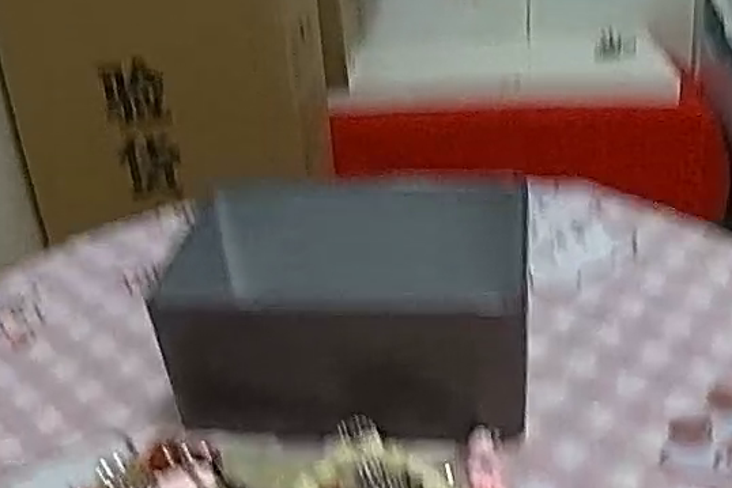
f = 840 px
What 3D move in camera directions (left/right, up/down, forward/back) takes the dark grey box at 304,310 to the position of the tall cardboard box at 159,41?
Left: 31.4 centimeters, up: 34.5 centimeters, forward: 81.3 centimeters.

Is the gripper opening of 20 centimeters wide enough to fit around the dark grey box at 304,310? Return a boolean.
True

